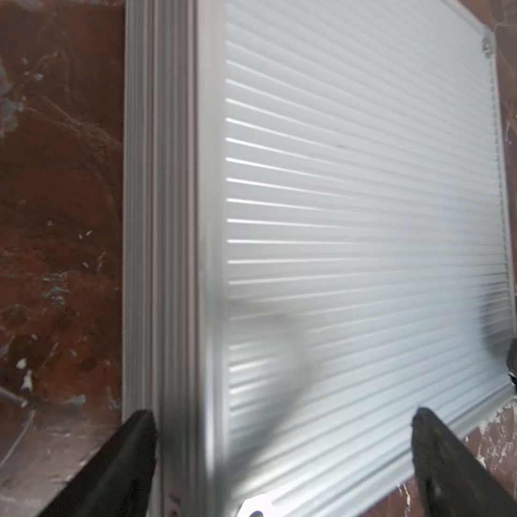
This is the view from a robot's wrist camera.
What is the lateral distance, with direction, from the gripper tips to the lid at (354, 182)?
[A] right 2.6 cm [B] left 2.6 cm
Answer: [A] right 2.6 cm
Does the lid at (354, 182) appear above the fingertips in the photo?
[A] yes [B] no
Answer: [A] yes
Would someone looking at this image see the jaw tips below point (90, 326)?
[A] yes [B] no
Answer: [A] yes
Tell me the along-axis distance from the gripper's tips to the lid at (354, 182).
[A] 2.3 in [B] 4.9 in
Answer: [A] 2.3 in
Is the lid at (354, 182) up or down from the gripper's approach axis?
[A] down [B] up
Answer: [B] up
